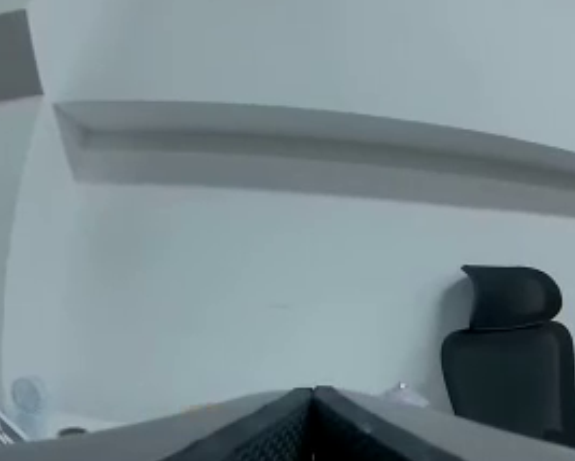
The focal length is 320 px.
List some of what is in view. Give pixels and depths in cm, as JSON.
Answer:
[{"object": "black office chair", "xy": [515, 350], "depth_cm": 67.9}]

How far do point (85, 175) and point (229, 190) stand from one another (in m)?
0.40

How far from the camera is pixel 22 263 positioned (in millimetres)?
622

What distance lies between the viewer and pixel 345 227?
0.82m

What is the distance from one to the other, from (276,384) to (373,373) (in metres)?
0.24

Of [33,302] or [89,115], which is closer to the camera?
[33,302]

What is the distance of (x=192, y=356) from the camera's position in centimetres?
74.7

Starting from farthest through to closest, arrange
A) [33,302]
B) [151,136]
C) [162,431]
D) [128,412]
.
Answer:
[151,136], [128,412], [33,302], [162,431]

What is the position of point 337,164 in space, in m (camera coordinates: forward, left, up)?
(0.847, -0.131, 0.175)

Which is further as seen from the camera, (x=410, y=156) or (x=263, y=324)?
(x=410, y=156)

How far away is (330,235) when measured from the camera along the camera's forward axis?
2.674 feet

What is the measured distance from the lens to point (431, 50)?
0.75 metres

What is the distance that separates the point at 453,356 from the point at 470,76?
2.341ft

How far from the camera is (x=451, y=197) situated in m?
0.85

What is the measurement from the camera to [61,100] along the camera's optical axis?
26.76 inches

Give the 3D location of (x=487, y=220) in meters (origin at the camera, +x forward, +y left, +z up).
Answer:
(0.845, -0.581, 0.029)

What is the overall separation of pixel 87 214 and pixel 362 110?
74.0 cm

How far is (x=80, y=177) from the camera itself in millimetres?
807
